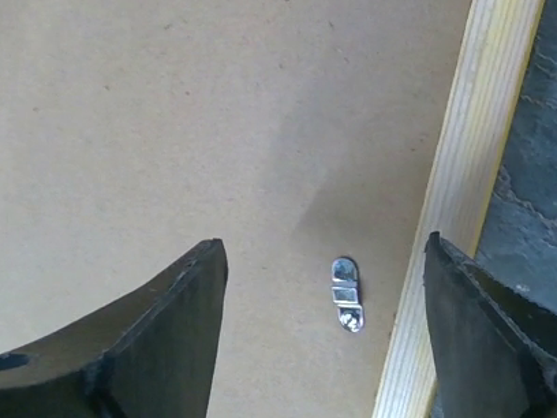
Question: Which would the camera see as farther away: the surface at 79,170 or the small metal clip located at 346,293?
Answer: The surface at 79,170

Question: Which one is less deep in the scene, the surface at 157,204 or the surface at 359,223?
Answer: The surface at 359,223

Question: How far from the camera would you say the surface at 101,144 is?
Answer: 207 mm

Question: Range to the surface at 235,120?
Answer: 185 mm

